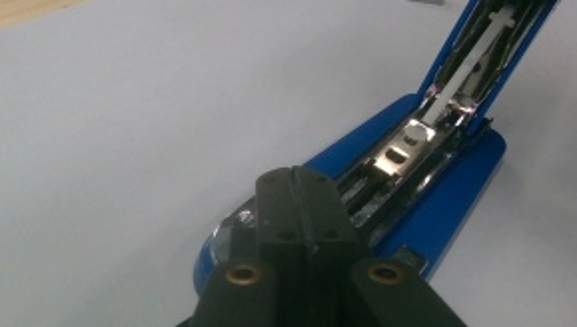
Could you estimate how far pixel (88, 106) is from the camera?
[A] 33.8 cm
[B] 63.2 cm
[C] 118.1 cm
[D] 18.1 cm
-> D
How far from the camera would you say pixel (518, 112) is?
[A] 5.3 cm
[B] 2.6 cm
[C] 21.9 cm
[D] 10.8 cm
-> C
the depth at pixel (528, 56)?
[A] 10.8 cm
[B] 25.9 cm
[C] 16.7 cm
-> B
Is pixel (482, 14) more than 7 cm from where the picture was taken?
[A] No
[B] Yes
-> B
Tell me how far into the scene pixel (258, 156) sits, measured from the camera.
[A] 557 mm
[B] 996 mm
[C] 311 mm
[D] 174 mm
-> D
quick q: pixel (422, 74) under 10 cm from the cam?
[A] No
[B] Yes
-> A
